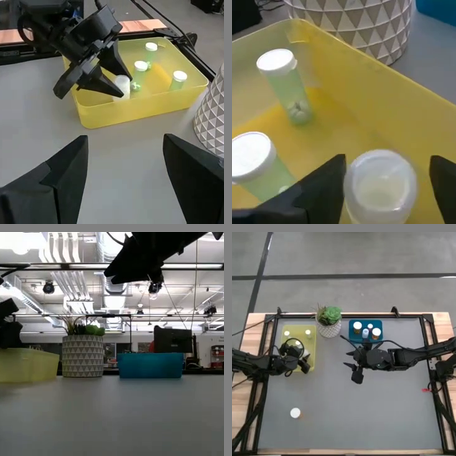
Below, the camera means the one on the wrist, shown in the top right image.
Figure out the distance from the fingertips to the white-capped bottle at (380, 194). approximately 1.9 cm
